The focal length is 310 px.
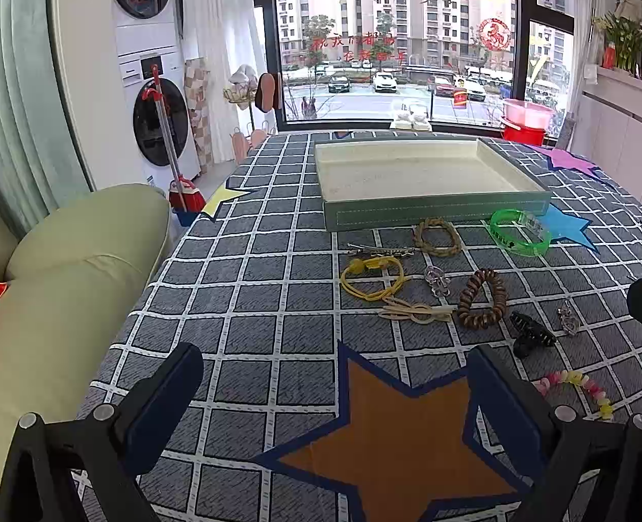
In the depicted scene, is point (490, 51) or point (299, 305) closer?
point (299, 305)

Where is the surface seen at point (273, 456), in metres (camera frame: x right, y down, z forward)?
(-0.028, 0.111, 0.153)

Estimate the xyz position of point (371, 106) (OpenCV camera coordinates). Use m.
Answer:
(0.353, -1.086, 2.012)

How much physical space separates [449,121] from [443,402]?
224.3 centimetres

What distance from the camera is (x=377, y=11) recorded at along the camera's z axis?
155.9 centimetres

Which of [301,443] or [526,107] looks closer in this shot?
[301,443]

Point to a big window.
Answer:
[396, 18]

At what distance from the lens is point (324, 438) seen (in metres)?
0.162

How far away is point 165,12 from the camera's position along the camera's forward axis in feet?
3.858

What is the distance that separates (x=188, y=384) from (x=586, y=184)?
2.076 feet

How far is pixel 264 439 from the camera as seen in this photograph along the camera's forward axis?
162mm

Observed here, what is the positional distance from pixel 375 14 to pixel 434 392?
2.216 m

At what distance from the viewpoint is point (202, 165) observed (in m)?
1.909

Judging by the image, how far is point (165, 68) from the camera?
4.407 ft

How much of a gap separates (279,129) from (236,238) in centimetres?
203.7

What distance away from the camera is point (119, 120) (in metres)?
0.842

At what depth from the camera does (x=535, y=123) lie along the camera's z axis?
4.985ft
